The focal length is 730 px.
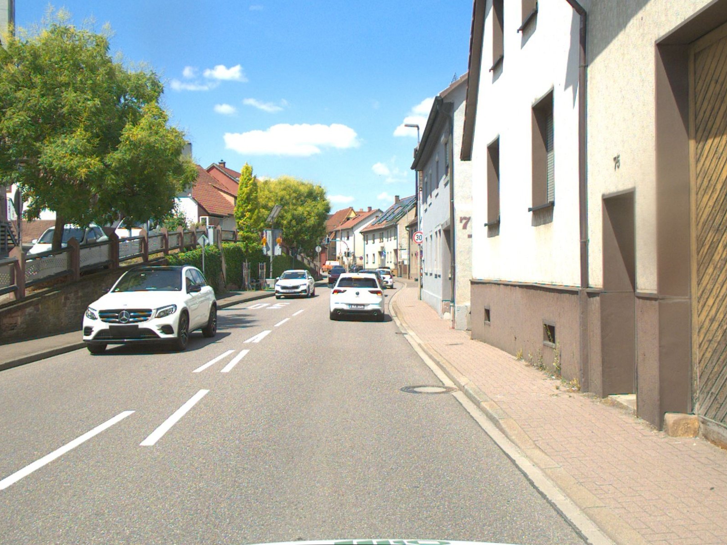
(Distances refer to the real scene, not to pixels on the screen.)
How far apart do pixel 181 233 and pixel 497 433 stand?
2654 centimetres

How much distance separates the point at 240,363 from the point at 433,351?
3.93 meters

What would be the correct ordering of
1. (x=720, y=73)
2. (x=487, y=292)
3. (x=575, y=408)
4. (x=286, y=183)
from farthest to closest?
(x=286, y=183), (x=487, y=292), (x=575, y=408), (x=720, y=73)

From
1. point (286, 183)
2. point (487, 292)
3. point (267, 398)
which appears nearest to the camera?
point (267, 398)

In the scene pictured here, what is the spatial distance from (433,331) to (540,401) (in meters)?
11.0

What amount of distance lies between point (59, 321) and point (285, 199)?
44427 mm

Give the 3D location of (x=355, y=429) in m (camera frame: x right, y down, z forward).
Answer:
(-0.08, 1.47, 7.23)

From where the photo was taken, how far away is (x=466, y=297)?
65.2 feet

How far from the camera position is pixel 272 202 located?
6078 centimetres

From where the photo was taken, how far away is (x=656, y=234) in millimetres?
6887

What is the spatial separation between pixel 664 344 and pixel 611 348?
1459 millimetres

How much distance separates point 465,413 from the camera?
815cm

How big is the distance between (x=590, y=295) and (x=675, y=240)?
189 cm

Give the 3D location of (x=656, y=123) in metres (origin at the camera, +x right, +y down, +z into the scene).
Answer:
(2.73, -1.32, 6.86)

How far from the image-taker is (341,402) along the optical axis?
343 inches

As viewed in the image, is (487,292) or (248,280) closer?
(487,292)

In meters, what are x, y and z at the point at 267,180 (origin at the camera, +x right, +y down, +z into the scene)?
(-8.26, -7.54, 63.10)

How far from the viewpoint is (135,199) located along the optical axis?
20.3 metres

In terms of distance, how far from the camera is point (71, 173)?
16.5 meters

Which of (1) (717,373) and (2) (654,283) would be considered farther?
(2) (654,283)

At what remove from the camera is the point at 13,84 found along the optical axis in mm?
17314

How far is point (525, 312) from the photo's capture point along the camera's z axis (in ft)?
38.3
